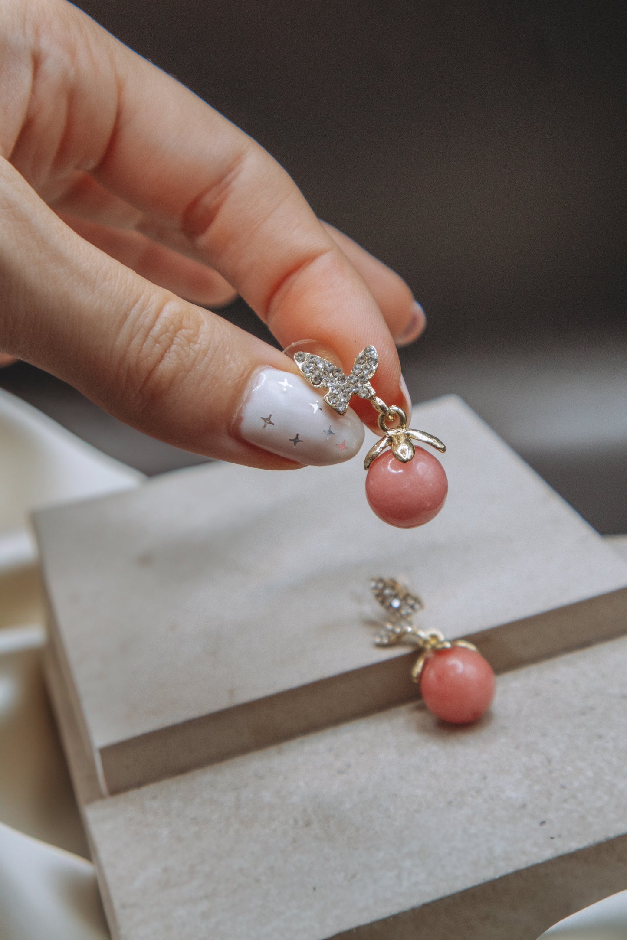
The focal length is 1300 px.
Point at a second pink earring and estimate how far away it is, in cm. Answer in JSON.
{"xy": [398, 468], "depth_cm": 18.6}
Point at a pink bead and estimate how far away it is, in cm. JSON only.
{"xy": [406, 489], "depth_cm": 18.4}
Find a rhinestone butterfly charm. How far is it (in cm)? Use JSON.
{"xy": [338, 379], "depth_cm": 18.6}
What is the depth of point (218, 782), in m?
0.221
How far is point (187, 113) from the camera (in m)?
0.231
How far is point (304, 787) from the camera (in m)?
0.218
